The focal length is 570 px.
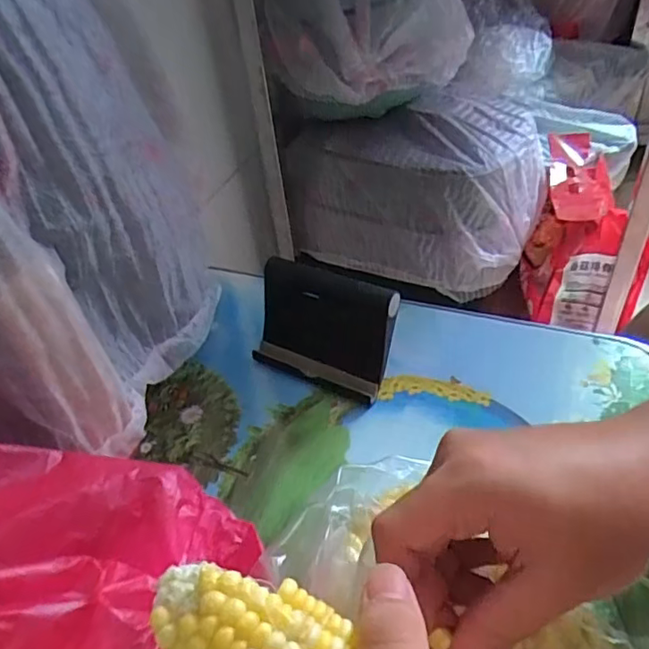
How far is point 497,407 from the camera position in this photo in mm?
375

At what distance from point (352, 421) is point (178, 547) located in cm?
14.8

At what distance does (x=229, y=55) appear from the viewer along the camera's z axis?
2.373ft

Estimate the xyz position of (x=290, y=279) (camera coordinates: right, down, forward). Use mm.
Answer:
(-23, -31, 393)

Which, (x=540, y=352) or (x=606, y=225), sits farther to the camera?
(x=606, y=225)

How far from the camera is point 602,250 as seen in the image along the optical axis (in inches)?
32.23

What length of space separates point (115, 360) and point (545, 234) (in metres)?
0.78

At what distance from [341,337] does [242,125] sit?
0.48 meters

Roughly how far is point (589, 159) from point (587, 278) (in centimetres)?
22.8

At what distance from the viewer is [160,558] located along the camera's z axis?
259 mm

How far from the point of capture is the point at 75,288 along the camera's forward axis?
0.31 meters

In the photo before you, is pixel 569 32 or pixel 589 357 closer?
pixel 589 357

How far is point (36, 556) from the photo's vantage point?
0.795ft

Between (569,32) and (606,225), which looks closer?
(606,225)

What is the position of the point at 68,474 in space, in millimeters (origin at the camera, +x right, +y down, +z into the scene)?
(-119, 69, 266)

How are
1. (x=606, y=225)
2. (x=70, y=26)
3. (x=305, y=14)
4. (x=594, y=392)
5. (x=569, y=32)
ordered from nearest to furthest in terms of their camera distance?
1. (x=70, y=26)
2. (x=594, y=392)
3. (x=305, y=14)
4. (x=606, y=225)
5. (x=569, y=32)

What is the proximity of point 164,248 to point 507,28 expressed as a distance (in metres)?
0.96

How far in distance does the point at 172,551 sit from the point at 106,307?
0.15 meters

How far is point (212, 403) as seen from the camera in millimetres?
403

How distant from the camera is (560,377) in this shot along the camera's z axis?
38.8 cm

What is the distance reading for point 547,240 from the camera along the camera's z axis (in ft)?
3.05

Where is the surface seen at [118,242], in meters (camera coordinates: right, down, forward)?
(-0.118, -0.047, 0.328)

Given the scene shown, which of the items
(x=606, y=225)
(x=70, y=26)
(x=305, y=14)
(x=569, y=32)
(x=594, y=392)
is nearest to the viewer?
(x=70, y=26)
